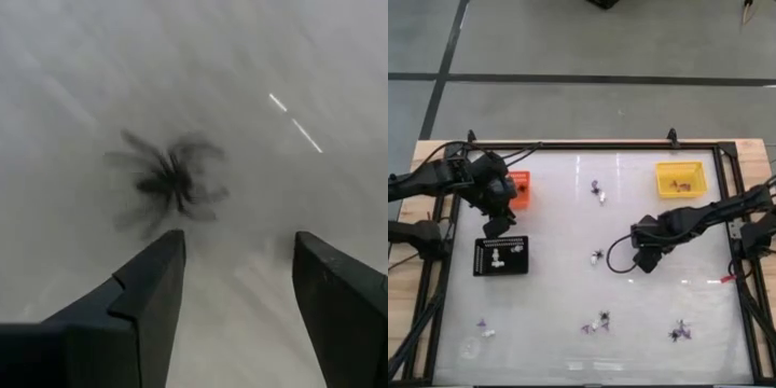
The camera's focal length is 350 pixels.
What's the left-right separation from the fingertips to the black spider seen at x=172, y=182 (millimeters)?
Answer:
Left by 21 mm
